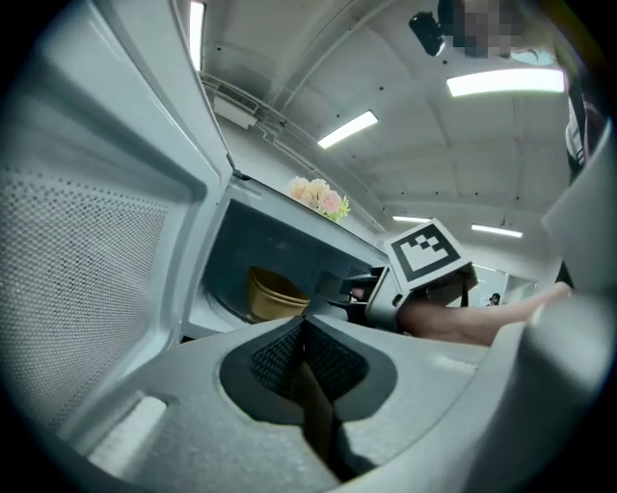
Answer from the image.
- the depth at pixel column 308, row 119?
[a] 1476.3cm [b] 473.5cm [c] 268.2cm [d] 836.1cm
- [c]
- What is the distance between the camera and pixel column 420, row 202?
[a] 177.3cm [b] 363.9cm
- [b]
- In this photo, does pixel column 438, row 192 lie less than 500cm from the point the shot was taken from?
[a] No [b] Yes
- [b]
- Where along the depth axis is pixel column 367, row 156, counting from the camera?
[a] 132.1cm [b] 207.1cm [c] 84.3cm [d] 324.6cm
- [d]
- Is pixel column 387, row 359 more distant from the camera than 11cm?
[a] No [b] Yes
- [a]
